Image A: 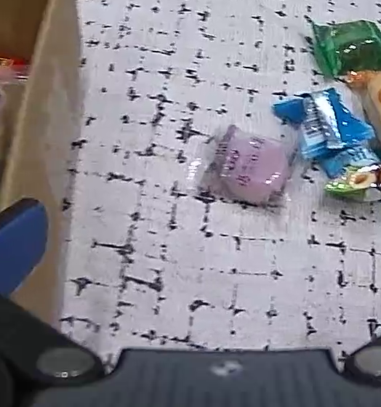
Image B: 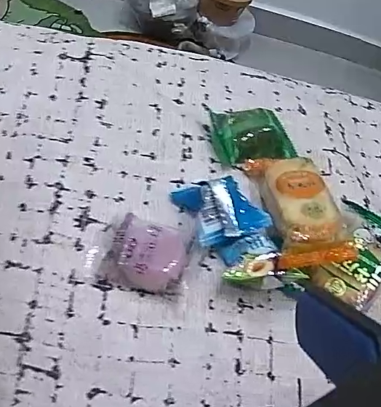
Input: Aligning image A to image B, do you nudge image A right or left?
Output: Left.
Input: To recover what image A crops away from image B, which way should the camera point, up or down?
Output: Up.
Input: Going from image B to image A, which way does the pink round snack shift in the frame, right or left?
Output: Right.
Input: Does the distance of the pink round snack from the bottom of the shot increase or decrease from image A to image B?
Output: Decrease.
